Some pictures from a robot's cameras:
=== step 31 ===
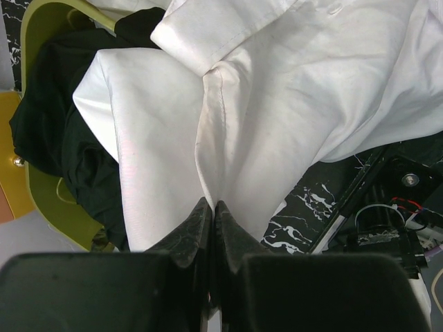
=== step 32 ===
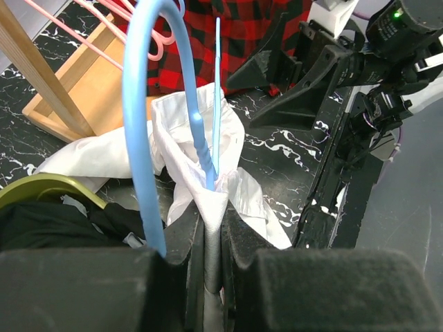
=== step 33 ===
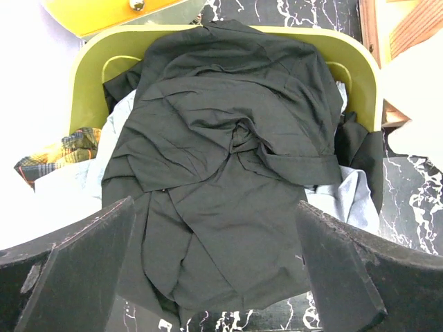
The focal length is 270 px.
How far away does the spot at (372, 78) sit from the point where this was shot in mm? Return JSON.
{"answer_mm": 313}
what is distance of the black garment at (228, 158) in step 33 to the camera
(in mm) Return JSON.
{"answer_mm": 336}
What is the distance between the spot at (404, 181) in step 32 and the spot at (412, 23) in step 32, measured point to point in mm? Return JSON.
{"answer_mm": 456}
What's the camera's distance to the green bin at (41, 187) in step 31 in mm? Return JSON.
{"answer_mm": 457}
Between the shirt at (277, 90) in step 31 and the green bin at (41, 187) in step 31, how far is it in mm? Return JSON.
{"answer_mm": 437}
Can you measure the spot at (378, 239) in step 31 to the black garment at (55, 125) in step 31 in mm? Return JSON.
{"answer_mm": 438}
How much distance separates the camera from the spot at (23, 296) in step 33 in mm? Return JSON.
{"answer_mm": 64}
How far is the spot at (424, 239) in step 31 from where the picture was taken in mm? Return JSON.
{"answer_mm": 405}
